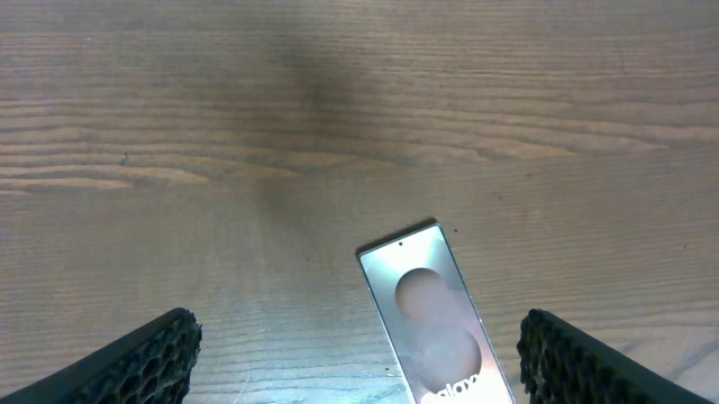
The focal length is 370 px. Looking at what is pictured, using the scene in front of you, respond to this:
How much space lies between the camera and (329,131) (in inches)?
12.85

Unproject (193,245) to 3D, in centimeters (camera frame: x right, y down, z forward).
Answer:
(-13.6, 3.5, 29.4)

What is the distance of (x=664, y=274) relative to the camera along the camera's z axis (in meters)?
0.343

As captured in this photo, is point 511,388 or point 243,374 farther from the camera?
point 511,388

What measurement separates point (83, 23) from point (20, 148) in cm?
12.1

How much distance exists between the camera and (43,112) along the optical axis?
298 mm

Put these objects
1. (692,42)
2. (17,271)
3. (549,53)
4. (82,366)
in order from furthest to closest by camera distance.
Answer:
1. (692,42)
2. (549,53)
3. (17,271)
4. (82,366)

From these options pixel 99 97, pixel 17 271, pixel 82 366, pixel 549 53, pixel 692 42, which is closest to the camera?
pixel 82 366

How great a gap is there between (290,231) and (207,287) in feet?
0.257

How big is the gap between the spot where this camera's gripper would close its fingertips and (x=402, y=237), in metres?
0.217

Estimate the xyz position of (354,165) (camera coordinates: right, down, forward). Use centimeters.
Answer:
(-0.7, -3.3, 32.3)

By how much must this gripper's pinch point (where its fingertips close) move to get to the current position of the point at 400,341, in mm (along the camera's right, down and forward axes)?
(31, 78, 198)

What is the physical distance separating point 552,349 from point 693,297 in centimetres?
37.9

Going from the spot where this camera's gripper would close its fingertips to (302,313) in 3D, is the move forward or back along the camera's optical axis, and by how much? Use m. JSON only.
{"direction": "forward", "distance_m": 0.199}

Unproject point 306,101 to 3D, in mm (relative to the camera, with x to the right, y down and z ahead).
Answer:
(-51, -91, 329)

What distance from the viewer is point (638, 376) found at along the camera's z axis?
0.062 metres

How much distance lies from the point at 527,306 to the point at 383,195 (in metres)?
0.160

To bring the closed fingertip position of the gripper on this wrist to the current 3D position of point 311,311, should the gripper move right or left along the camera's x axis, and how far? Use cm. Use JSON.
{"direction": "left", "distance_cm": 4.0}

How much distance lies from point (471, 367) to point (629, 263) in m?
0.186

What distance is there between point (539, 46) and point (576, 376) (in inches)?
15.14

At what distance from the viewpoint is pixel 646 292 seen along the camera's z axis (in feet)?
1.105

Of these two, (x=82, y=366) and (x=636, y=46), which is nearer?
(x=82, y=366)

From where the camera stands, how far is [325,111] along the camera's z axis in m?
0.330

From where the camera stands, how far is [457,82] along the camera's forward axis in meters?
0.353

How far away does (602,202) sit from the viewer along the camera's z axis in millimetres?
348

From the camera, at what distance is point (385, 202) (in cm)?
32.1

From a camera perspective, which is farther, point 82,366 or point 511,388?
point 511,388
